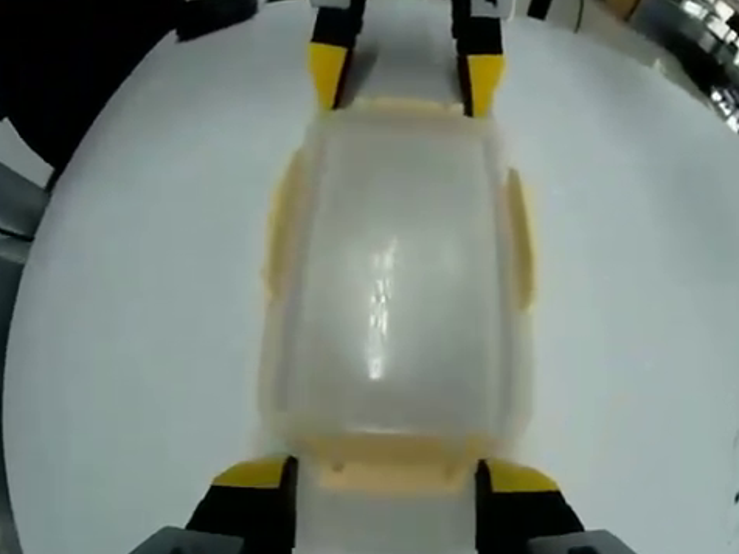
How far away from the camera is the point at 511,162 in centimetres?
16.7

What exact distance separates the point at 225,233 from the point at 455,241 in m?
0.111

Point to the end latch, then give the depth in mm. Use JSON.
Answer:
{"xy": [382, 474], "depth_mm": 110}

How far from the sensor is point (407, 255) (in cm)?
14.5

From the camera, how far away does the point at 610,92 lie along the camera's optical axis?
0.694ft

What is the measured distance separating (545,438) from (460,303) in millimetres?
71

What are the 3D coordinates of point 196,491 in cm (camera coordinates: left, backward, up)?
(7.8, -10.8, -9.1)

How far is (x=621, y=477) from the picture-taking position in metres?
0.102

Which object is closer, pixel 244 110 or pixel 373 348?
pixel 373 348

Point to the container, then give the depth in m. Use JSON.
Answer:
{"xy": [390, 281], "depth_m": 0.140}

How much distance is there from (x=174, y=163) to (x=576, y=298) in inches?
9.50

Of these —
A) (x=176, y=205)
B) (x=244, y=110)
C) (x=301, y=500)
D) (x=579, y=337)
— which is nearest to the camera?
(x=301, y=500)

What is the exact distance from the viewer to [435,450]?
11.3 cm

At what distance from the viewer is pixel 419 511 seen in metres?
0.104

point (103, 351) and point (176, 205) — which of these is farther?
point (176, 205)

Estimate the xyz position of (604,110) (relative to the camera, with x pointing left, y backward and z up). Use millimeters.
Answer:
(-190, -197, 146)

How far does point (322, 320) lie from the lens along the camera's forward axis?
0.443 feet

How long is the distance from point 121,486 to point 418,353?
0.542 ft

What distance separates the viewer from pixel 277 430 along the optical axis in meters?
0.118
